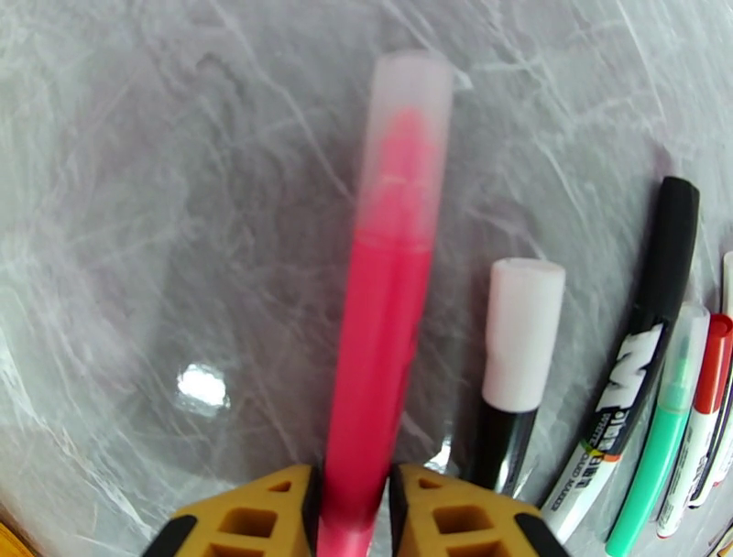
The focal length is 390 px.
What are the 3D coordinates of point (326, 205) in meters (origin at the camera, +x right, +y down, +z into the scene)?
(-0.006, -0.017, 0.076)

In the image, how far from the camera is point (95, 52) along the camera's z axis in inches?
2.38

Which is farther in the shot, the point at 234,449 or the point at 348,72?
the point at 234,449

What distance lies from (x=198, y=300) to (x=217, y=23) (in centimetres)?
6.2

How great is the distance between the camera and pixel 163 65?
0.212 feet

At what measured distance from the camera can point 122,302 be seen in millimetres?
77

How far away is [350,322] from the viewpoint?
0.07 meters

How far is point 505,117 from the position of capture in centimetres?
7.4

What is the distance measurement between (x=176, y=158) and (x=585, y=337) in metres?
0.11

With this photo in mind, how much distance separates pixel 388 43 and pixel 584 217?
0.06 metres

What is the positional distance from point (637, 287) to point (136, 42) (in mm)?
146

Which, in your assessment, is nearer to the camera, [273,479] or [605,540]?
[273,479]

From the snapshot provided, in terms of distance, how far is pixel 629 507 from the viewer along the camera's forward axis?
107mm

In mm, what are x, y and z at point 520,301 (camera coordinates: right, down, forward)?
(32, 3, 71)

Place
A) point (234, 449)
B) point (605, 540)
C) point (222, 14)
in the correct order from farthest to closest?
1. point (605, 540)
2. point (234, 449)
3. point (222, 14)

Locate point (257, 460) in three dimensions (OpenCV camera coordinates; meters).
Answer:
(-0.027, 0.045, 0.091)

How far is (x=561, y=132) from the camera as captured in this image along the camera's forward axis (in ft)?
0.25

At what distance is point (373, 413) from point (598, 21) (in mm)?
117

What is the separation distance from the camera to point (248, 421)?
0.09 m

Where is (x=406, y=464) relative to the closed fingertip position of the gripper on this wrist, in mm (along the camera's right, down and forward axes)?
(9, -6, -4)

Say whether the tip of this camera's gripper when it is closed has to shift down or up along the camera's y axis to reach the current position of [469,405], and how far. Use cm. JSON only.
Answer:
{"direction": "up", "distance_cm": 1.9}

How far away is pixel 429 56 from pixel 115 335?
0.317 ft

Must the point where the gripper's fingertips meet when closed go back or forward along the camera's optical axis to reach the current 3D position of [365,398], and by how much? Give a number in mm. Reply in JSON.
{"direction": "back", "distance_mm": 20}

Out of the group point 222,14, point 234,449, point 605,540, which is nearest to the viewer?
point 222,14

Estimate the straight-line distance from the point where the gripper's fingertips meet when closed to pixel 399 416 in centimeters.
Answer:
2.8

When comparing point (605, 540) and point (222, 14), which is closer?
point (222, 14)

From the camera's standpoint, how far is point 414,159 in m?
0.06
